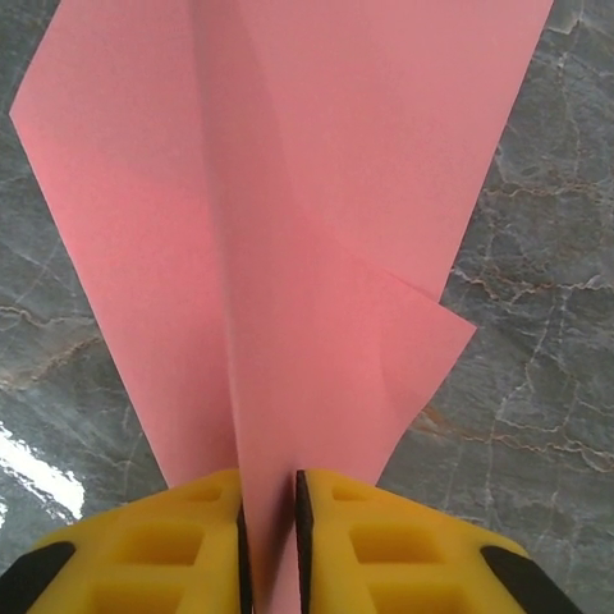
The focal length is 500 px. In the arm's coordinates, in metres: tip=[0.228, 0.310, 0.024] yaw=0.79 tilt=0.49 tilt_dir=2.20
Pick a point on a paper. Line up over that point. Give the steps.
Paper: at (260, 172)
Where the gripper would land: (278, 485)
Gap right in the image ≈ -0.003 m
Gap up in the image ≈ 0.062 m
Image right, in the arm's axes = (cos(yaw), sin(yaw)) = (cos(0.79), sin(0.79)) = (0.704, 0.710)
Image up, in the arm's axes = (-sin(yaw), cos(yaw)) = (-0.710, 0.704)
Move = gap right × image right + gap up × image up = -0.003 × (0.704, 0.710) + 0.062 × (-0.710, 0.704) = (-0.046, 0.042) m
Target = tip + move = (0.228, 0.310) + (-0.046, 0.042) = (0.182, 0.352) m
Distance to move = √((-0.046)² + 0.042²) = 0.062 m
Lined up before moving (within 0.02 m)? 0.062 ≥ 0.02, so no
